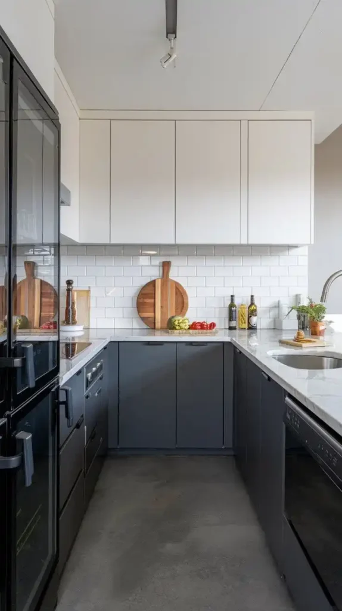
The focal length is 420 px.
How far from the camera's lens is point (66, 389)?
1.57 metres

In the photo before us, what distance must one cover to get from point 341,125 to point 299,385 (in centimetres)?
327

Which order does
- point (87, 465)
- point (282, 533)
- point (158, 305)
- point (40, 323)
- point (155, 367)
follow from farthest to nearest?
point (158, 305), point (155, 367), point (87, 465), point (282, 533), point (40, 323)

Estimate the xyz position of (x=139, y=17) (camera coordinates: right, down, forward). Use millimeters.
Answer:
(-157, -1445, 2096)

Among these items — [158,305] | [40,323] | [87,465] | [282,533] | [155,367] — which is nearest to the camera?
[40,323]

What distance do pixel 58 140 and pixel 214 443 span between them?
2257 millimetres

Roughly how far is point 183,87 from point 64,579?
2.86 metres

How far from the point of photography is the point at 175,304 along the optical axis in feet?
11.5

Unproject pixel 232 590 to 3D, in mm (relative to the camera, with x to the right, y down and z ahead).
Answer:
(246, 1134, 1661)

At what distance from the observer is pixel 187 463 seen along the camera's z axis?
290cm

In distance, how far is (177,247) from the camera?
3.50 meters

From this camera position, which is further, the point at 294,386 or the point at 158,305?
the point at 158,305

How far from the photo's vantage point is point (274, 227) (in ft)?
10.5

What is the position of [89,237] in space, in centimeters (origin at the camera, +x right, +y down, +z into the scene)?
(-62, -52, 320)

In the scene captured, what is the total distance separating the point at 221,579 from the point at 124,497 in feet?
2.75

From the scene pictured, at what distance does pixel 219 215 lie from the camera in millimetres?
3191

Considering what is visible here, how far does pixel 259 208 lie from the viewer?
3.20 meters

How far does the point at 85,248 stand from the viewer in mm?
3502

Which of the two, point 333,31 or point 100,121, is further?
point 100,121

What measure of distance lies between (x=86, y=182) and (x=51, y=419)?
220cm

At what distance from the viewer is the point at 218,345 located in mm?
2953

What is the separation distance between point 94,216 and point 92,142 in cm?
57

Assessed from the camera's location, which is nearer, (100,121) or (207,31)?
(207,31)
